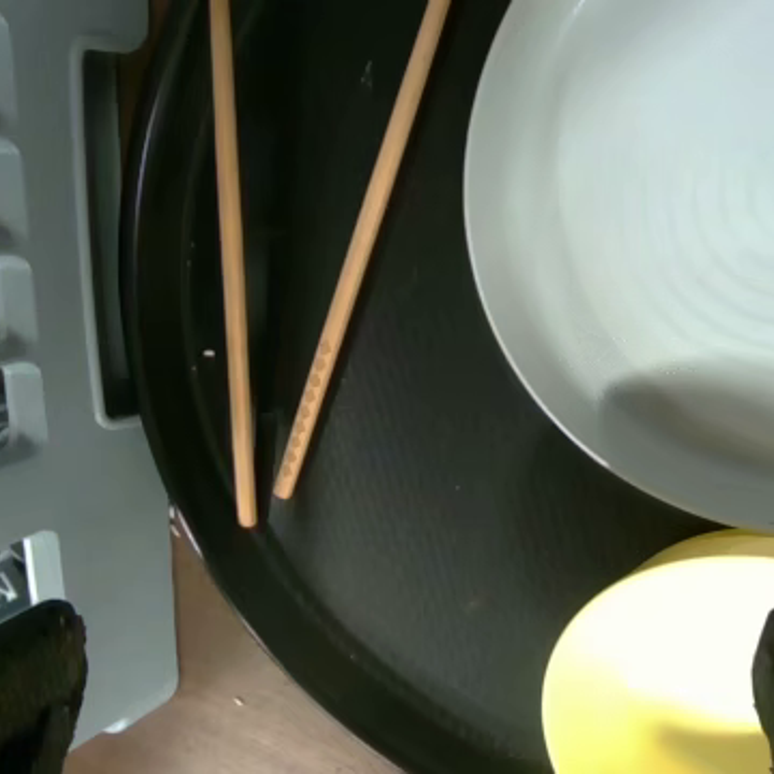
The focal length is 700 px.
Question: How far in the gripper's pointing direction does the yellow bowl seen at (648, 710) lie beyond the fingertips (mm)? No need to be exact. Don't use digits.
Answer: Ninety-five millimetres

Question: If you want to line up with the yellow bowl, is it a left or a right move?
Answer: Right

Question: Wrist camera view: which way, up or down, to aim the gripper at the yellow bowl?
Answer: Down

